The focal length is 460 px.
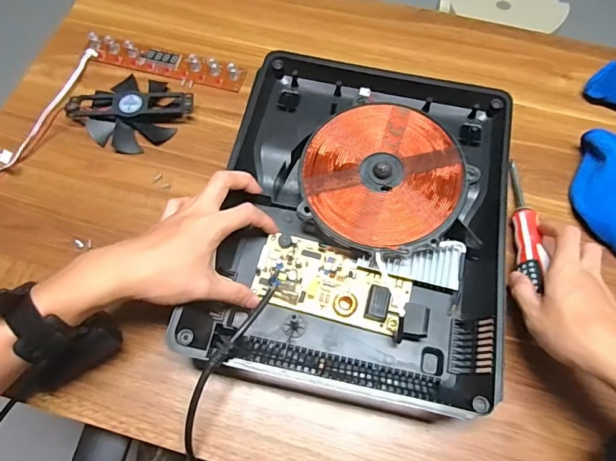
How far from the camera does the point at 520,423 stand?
404mm

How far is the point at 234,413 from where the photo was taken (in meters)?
0.405

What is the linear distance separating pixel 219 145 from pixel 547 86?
16.41 inches

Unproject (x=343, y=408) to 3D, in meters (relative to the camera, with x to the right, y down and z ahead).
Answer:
(0.031, 0.159, 0.407)

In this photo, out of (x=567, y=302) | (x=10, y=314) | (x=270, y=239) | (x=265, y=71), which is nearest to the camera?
(x=10, y=314)

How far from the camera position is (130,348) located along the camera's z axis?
431 mm

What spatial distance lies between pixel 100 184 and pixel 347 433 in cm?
36.4

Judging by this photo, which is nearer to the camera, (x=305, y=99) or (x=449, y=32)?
(x=305, y=99)

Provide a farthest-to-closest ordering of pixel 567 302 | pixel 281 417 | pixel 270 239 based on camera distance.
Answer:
pixel 270 239
pixel 281 417
pixel 567 302

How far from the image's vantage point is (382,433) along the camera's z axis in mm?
401

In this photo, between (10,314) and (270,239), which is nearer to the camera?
(10,314)

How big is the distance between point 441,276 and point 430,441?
0.144 m

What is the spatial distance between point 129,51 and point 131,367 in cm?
38.5

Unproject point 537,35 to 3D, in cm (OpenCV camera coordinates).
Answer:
(31.4, -26.7, 62.3)

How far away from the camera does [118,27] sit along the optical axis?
606mm

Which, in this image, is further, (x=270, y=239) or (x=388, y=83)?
(x=388, y=83)

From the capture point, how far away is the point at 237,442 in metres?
0.397

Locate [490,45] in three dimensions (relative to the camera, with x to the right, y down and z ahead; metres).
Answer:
(0.242, -0.246, 0.604)

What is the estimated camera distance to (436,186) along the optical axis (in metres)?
0.429

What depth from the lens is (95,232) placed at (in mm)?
480

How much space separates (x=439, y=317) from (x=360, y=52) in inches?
13.95

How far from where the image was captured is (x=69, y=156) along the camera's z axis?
51.6cm

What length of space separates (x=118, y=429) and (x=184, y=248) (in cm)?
17.6
